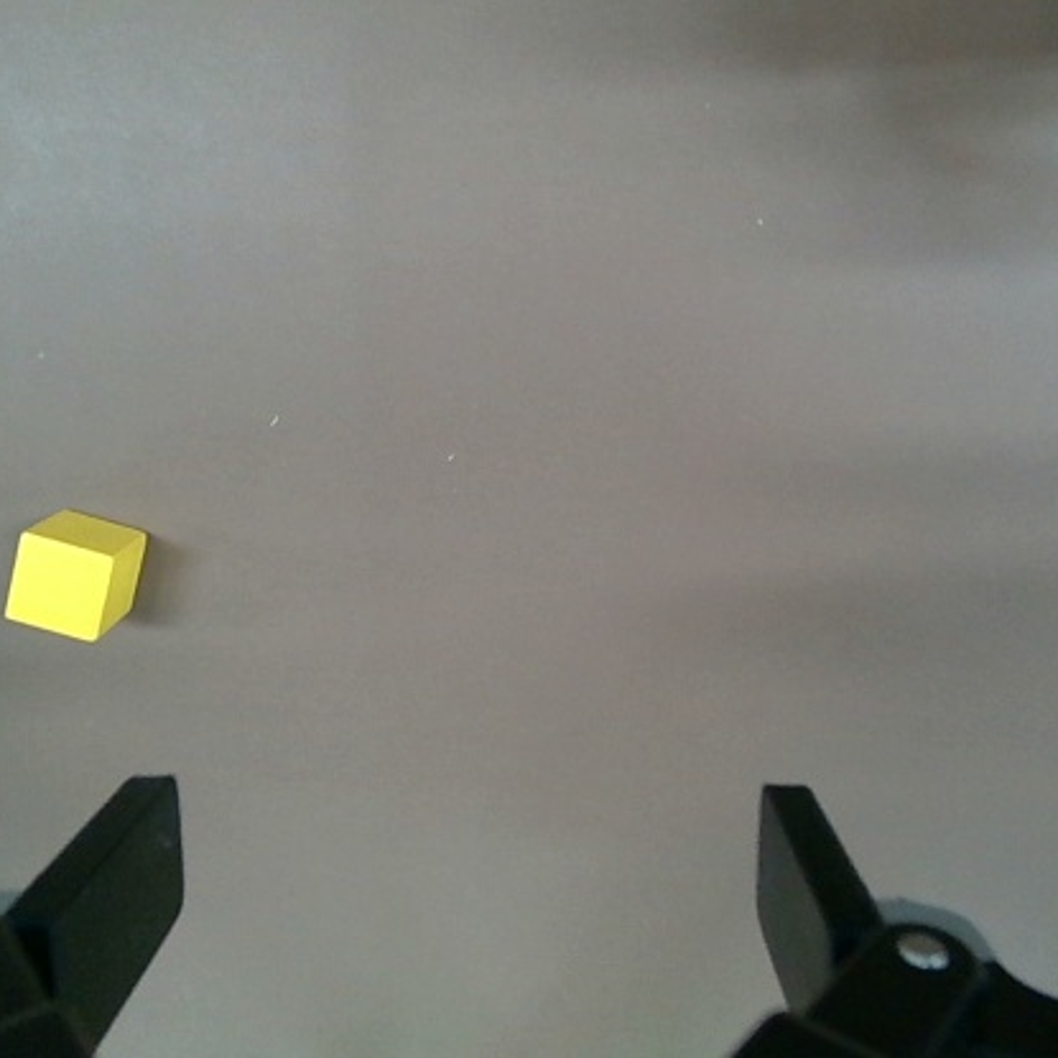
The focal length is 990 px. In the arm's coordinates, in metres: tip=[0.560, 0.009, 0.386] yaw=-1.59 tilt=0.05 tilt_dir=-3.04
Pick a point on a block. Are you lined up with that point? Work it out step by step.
Block: pixel (75, 572)
Spot straight below the gripper: (513, 443)
Offset right in the picture ≈ -0.227 m
Offset up in the picture ≈ -0.057 m
Picture right, in the arm's axes = (cos(yaw), sin(yaw)) = (cos(-1.59), sin(-1.59)) = (-0.019, -1.000)
Picture up, in the arm's axes = (-sin(yaw), cos(yaw)) = (1.000, -0.019)
Move = offset right · picture right + offset up · picture up = -0.227 · (-0.019, -1.000) + (-0.057) · (1.000, -0.019) = (-0.053, 0.228) m
Goal = tip + move = (0.560, 0.009) + (-0.053, 0.228) = (0.507, 0.237) m
Length of the move = √((-0.053)² + 0.228²) = 0.234 m
Lined up (within 0.02 m)? 0.234 ≥ 0.02, so no
